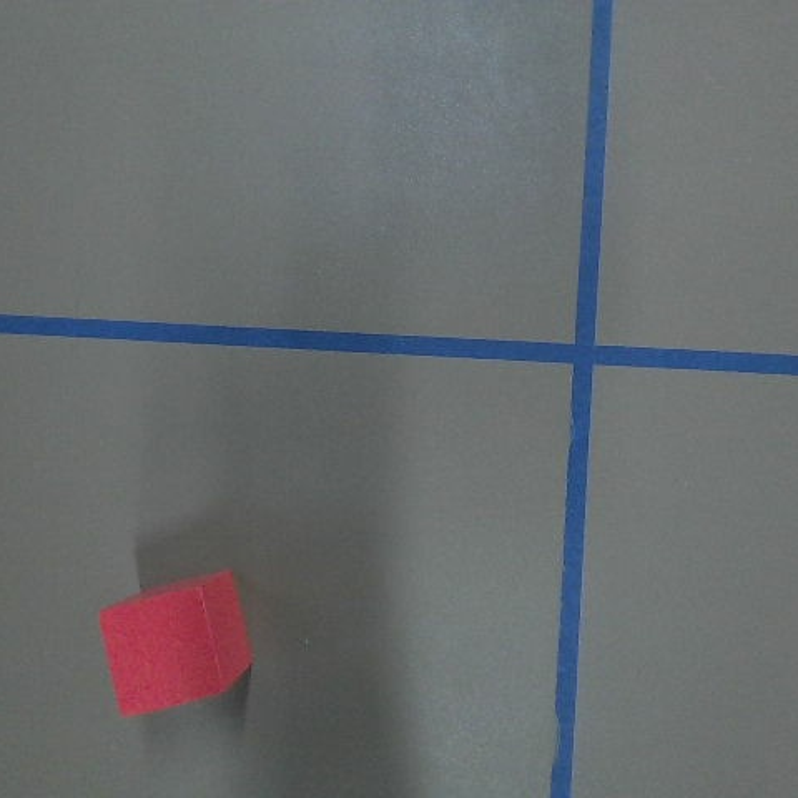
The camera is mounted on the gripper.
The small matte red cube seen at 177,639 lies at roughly three hundred forty-eight millimetres from the camera.
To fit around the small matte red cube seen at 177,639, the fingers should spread sixty-eight millimetres.
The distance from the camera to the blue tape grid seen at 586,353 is three hundred ninety-five millimetres.
